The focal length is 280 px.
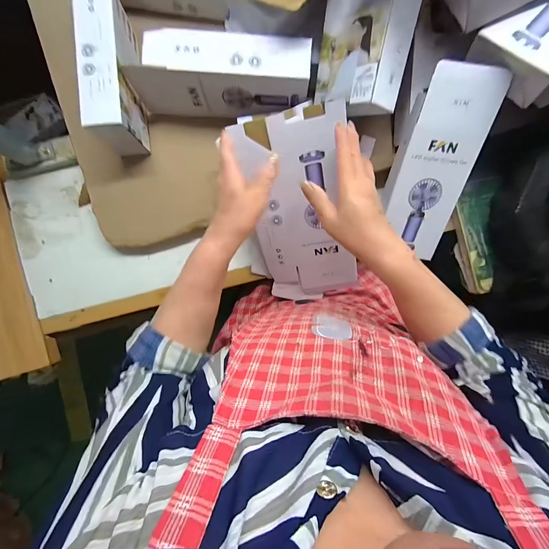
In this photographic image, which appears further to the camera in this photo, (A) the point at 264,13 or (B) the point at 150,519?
(A) the point at 264,13

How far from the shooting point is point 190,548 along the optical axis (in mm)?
144

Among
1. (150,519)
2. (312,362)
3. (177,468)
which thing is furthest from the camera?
(312,362)

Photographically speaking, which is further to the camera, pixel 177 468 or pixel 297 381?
pixel 297 381

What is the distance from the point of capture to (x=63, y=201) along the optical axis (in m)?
0.485

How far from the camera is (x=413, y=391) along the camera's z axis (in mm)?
239

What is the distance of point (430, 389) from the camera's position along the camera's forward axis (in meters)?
0.241

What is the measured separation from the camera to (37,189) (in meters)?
0.477

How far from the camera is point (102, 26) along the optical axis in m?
0.365

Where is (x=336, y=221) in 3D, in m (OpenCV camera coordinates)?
(0.067, -0.058, 0.307)

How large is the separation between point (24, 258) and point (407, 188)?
0.636m

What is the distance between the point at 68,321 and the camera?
484 millimetres

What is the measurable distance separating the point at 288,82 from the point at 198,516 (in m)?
0.458

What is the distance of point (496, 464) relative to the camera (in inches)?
7.64

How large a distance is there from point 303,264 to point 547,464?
0.341 meters

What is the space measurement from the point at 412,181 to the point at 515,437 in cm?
31.3

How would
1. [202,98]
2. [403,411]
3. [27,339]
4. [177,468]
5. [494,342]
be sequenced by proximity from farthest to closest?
[27,339]
[202,98]
[494,342]
[403,411]
[177,468]

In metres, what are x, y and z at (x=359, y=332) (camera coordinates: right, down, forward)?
(0.093, 0.063, 0.308)

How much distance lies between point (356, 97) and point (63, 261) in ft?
1.727

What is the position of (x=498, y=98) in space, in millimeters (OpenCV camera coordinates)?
(274, -216, 344)

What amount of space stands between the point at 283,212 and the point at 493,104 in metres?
0.291

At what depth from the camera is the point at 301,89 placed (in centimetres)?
38.9

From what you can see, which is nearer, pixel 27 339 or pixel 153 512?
pixel 153 512
